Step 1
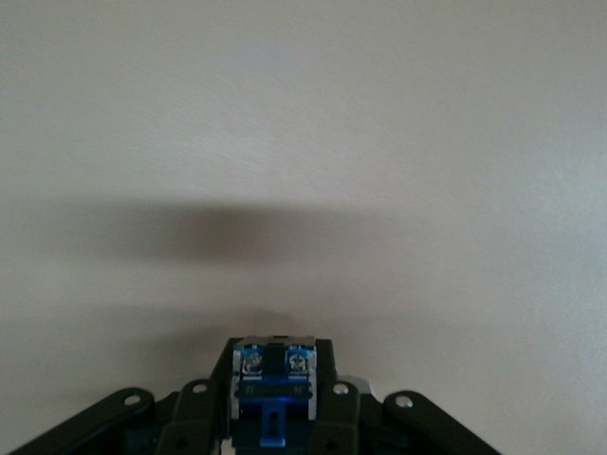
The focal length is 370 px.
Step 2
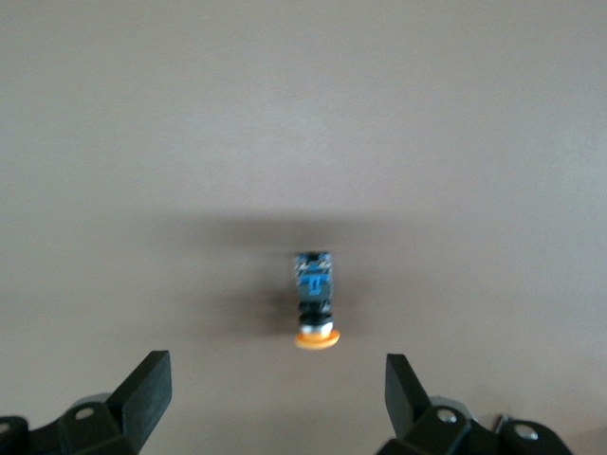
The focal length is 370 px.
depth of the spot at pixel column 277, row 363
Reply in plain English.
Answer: Along the camera's viewing axis, the spot at pixel column 277, row 363 is 34.8 cm out.
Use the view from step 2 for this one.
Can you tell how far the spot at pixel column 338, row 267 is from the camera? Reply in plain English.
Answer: From the look of it, the spot at pixel column 338, row 267 is 34.0 cm from the camera.
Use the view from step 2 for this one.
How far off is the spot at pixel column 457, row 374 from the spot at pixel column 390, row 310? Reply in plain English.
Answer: The direct distance between the spot at pixel column 390, row 310 and the spot at pixel column 457, row 374 works out to 9.7 cm.
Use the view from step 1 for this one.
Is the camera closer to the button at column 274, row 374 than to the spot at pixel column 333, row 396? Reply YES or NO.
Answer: NO.
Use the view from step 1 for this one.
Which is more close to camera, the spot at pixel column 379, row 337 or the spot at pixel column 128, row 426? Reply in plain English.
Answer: Weighing the spot at pixel column 379, row 337 against the spot at pixel column 128, row 426 for camera distance, the nearer is the spot at pixel column 128, row 426.
